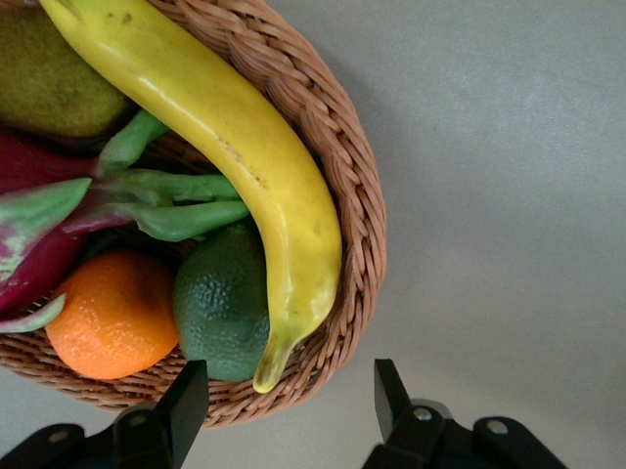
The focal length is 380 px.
**To move the banana at (151, 59) toward the frame edge it is already nearest, should the wrist yaw right or left?**
right

**If I flick the banana at (151, 59) sideways toward whichever left-or-right border of the image is farthest, does it go left or right?**
right

